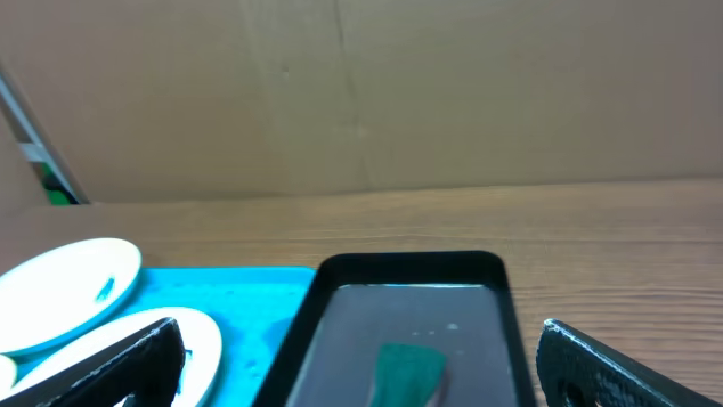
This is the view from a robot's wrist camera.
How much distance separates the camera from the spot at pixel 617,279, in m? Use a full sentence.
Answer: The image puts the spot at pixel 617,279 at a depth of 0.367 m.
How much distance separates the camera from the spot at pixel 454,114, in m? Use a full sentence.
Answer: The image puts the spot at pixel 454,114 at a depth of 0.564 m.
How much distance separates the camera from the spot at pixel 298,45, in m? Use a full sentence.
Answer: The image puts the spot at pixel 298,45 at a depth of 0.564 m.
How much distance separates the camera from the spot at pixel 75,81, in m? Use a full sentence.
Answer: The image puts the spot at pixel 75,81 at a depth of 0.704 m.
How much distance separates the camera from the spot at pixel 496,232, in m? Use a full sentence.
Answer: The image puts the spot at pixel 496,232 at a depth of 0.480 m.
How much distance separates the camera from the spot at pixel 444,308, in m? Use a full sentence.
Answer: The image puts the spot at pixel 444,308 at a depth of 0.362 m.
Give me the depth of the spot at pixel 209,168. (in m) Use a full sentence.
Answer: Measured from the camera, the spot at pixel 209,168 is 0.723 m away.
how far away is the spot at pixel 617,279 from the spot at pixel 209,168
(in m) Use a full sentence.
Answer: The spot at pixel 209,168 and the spot at pixel 617,279 are 0.675 m apart.
